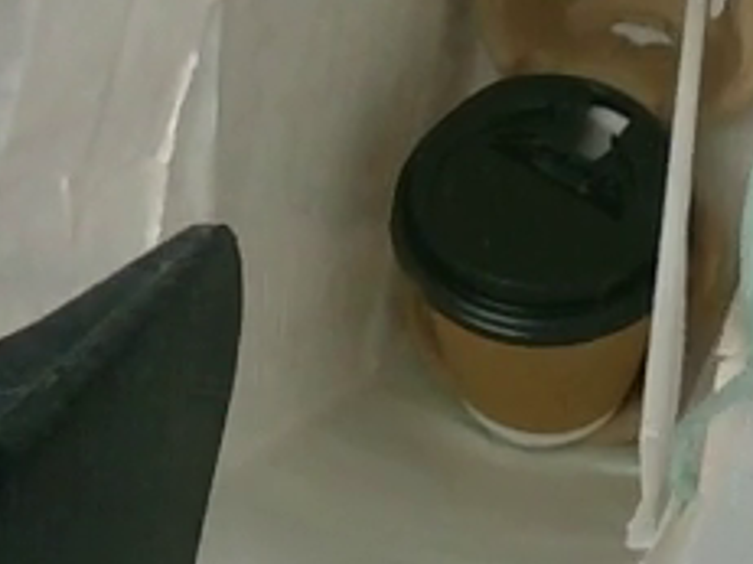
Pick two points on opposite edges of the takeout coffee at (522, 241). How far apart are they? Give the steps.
Real size ≈ 11.5 cm
Opposite edges: (503, 434), (540, 78)
Size in the image = √((540 - 503)² + (434 - 78)²) = 358 px
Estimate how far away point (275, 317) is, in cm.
35.3
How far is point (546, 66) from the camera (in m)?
0.436
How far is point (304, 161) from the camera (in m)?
0.349
